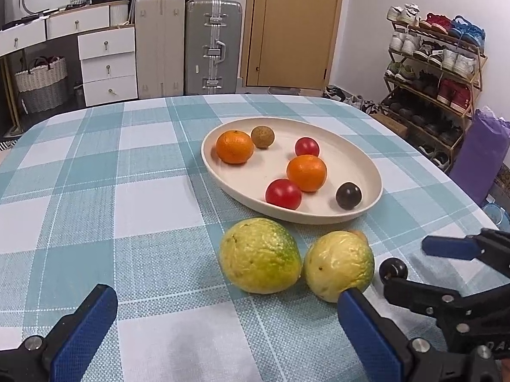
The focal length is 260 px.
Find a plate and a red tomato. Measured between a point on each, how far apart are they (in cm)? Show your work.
Plate: pixel (246, 182), depth ≈ 30.8 cm
Red tomato: pixel (285, 194), depth ≈ 25.1 cm
Difference across the image ≈ 3.7 cm
Depth difference = 30.8 - 25.1 = 5.7 cm
Total distance = √(difference across the image² + depth difference²) = √(3.7² + 5.7²) = 6.8 cm
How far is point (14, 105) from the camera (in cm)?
142.2
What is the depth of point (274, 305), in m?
0.195
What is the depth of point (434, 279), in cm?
21.3
